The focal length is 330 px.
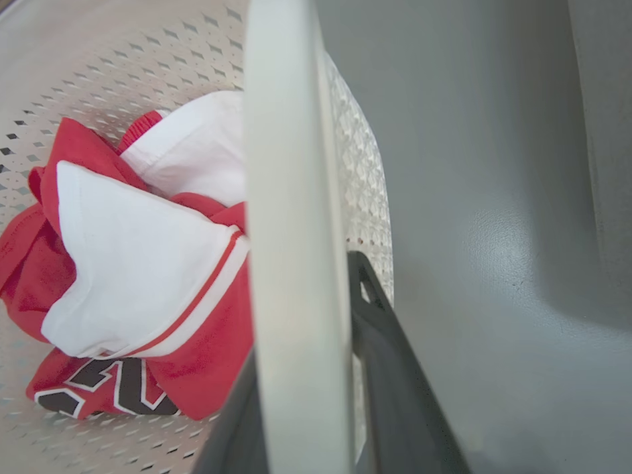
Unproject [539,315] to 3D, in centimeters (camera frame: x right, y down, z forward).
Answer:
(13.3, 4.7, 19.2)

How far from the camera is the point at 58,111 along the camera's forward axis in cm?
19.6

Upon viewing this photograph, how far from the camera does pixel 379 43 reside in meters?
0.218

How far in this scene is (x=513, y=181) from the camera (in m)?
0.192

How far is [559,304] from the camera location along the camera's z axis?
7.54 inches

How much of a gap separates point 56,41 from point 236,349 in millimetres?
183

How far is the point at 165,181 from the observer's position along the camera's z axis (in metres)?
0.202

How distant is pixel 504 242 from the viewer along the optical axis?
0.636 ft

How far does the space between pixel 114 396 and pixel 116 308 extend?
6.7cm

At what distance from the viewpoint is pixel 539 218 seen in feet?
0.627

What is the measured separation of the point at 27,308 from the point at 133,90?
0.502 feet

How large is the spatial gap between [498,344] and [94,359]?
0.255 meters

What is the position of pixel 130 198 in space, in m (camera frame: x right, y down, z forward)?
(-0.103, -0.022, 0.182)

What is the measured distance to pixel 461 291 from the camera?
0.670 feet

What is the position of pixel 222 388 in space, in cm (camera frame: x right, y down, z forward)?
(-5.2, 8.5, 18.4)

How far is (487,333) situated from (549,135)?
126 mm

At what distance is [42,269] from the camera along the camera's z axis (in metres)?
0.210

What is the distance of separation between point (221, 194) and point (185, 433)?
14.3 centimetres
